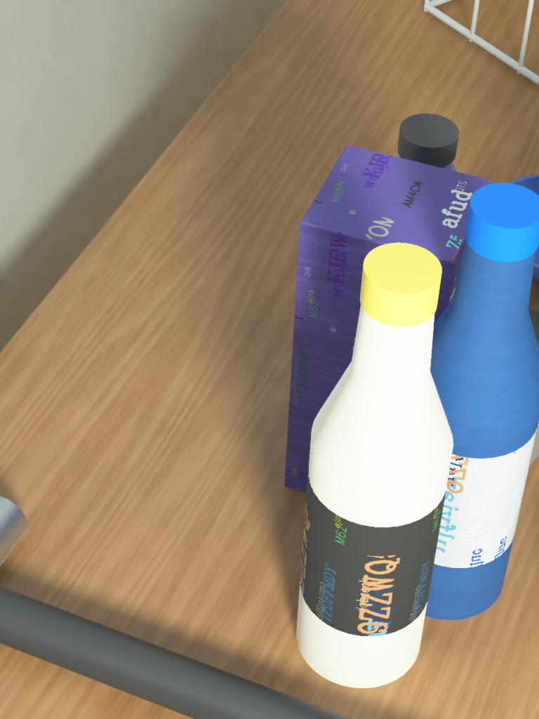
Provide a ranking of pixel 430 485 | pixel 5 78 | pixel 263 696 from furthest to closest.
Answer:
pixel 5 78 → pixel 263 696 → pixel 430 485

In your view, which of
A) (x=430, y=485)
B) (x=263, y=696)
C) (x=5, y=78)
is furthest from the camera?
(x=5, y=78)

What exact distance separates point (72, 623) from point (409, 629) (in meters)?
0.155

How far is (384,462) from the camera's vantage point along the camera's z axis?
628mm

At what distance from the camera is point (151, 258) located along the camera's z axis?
37.51 inches

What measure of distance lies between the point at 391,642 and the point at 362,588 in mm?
45

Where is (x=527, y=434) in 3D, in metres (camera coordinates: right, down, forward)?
(0.113, 0.033, 0.683)

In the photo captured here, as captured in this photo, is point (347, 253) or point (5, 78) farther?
point (5, 78)

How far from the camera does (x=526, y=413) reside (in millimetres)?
670

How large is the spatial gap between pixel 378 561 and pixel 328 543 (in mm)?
23

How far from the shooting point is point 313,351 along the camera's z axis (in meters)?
0.747

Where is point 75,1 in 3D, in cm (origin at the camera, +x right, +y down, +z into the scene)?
(-12.9, -23.7, 103.0)

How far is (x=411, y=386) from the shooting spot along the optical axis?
2.019 feet

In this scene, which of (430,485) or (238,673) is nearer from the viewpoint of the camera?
(430,485)

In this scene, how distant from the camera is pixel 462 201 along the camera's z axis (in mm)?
712

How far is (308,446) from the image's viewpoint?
0.791 meters

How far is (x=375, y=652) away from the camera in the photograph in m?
0.710

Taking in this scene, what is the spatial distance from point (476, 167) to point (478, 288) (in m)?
0.412

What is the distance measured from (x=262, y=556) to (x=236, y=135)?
0.366 m

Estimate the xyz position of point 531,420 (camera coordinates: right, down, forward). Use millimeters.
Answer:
(114, 27, 678)

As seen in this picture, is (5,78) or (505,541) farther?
(5,78)

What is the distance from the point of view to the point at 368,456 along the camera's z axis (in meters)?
0.629

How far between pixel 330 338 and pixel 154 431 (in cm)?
15.0
